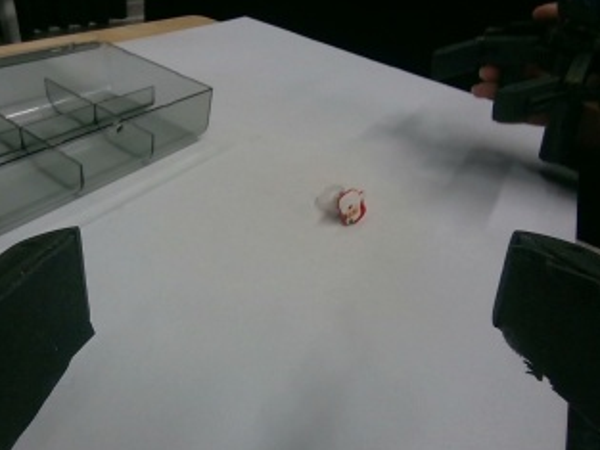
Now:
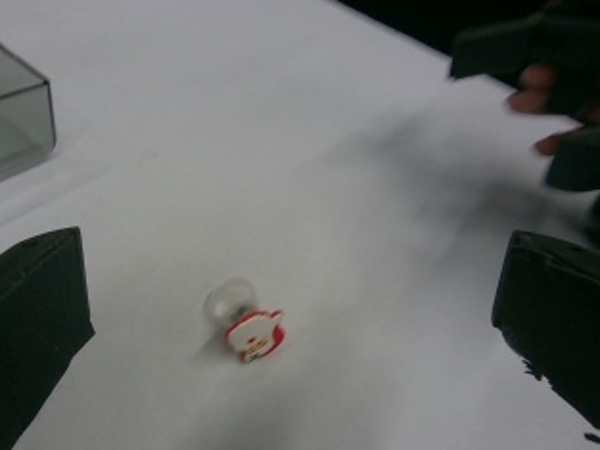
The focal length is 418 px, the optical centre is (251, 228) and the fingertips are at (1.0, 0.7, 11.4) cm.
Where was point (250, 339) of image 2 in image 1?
[349, 206]
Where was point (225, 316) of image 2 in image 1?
[330, 202]
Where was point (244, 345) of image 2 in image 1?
[346, 210]
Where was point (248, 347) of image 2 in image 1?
[348, 212]
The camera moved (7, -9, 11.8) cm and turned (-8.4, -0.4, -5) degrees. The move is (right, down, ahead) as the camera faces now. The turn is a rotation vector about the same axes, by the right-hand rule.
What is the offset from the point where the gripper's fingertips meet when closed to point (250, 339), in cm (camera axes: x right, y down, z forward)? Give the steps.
In image 1: (349, 206)
Lens distortion: small
Without the rotation = (349, 206) rotated by (8.4, 0.4, 5) degrees = (358, 153)
Shift in y = 153 - 339 = -186 px
Pixels from centre = 153 - 228 = -75 px
Depth = (focal length · move down - pixels from centre · move ahead) / shift = (418 · (-9) - (-75) · 11.8) / (-186) = (-3762 - (-885)) / (-186) = -2877 / (-186) = 15.5 cm
Right of the camera = (x - centre x) · depth / focal length = (250 - 251) · 15.5 / 418 = 0.0 cm
Down from the camera = (y - centre y) · depth / focal length = (339 - 228) · 15.5 / 418 = 4.1 cm
Offset = (right, down, depth) - fingertips = (0.0, 4.1, 15.5) - (1.0, 0.7, 11.4) = (-1.0, 3.4, 4.1) cm
Is that point where the fingertips would close? no
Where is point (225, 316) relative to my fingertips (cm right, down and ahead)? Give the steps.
In image 1: (330, 202)
Lens distortion: small
Without the rotation = (330, 202) rotated by (8.4, 0.4, 5) degrees = (339, 147)
Shift in y = 147 - 316 = -169 px
Pixels from centre = 147 - 228 = -81 px
Depth = (focal length · move down - pixels from centre · move ahead) / shift = (418 · (-9) - (-81) · 11.8) / (-169) = (-3762 - (-955.8)) / (-169) = -2806.2 / (-169) = 16.6 cm
Right of the camera = (x - centre x) · depth / focal length = (225 - 251) · 16.6 / 418 = -1.0 cm
Down from the camera = (y - centre y) · depth / focal length = (316 - 228) · 16.6 / 418 = 3.5 cm
Offset = (right, down, depth) - fingertips = (-1.0, 3.5, 16.6) - (1.0, 0.7, 11.4) = (-2.0, 2.8, 5.2) cm
Is that point where the fingertips would close? no
